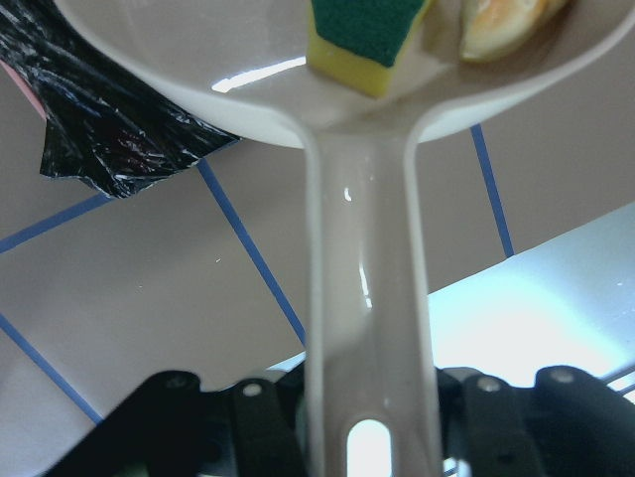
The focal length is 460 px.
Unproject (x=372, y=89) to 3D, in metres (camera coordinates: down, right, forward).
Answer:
(-0.064, 0.020, 0.201)

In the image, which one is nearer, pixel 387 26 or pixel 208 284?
pixel 387 26

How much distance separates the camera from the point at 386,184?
139 mm

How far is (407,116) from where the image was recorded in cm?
19.7

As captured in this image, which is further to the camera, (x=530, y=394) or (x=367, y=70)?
(x=367, y=70)

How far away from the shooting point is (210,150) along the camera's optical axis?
29.7 cm

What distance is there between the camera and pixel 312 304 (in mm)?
123

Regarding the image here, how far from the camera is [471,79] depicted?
19.7 cm

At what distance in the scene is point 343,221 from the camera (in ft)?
0.444

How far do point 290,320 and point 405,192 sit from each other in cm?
36.5

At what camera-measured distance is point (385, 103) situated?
7.97 inches

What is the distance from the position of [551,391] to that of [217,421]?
7.4cm

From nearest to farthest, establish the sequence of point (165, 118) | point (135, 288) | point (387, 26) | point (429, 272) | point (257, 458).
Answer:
point (257, 458), point (387, 26), point (165, 118), point (135, 288), point (429, 272)

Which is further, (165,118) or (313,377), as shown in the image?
(165,118)

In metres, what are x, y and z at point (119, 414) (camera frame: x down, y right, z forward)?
(0.036, -0.042, 0.095)

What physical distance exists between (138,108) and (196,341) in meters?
0.267

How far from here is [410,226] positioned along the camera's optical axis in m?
0.132

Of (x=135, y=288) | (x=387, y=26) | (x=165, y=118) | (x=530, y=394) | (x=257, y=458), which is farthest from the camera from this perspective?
(x=135, y=288)

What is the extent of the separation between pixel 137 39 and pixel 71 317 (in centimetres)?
33.6

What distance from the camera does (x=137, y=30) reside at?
0.189m

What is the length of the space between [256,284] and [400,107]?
29.4 centimetres

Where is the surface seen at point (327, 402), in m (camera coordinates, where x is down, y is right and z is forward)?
(0.042, 0.001, 0.118)

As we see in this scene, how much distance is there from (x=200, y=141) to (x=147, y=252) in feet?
0.565
